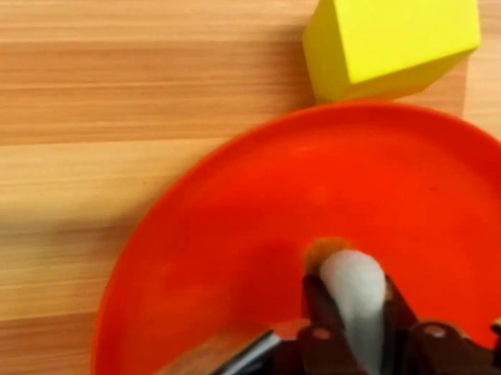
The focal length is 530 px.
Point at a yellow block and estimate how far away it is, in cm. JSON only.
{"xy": [384, 40], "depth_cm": 14.6}
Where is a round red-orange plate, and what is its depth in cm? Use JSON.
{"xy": [381, 175], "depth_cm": 19.3}
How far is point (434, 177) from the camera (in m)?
0.195
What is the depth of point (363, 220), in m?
0.199
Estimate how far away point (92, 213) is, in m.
0.180
